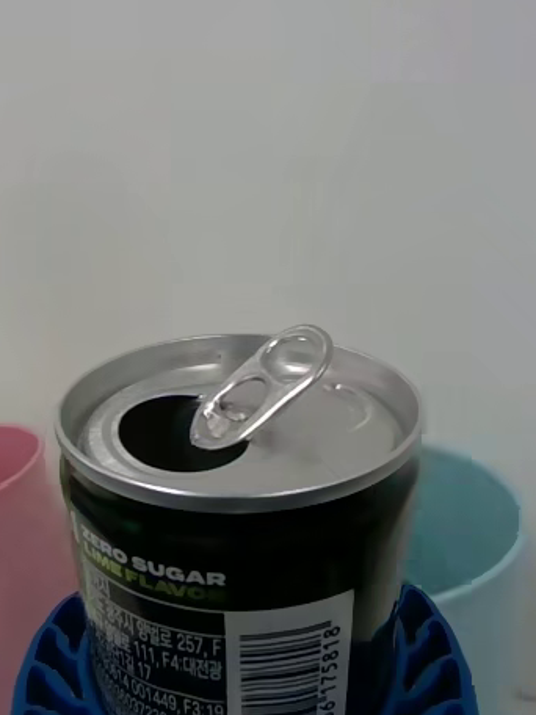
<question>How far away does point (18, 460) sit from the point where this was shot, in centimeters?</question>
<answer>approx. 47.8 cm</answer>
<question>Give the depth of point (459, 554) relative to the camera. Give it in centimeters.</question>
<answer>approx. 37.3 cm</answer>
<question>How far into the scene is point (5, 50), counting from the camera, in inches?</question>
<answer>approx. 17.5 in</answer>
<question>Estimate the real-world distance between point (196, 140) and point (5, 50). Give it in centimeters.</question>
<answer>approx. 16.4 cm</answer>
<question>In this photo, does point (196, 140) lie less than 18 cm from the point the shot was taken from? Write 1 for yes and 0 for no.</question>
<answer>0</answer>
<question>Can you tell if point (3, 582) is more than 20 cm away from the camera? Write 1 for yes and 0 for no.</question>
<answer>1</answer>
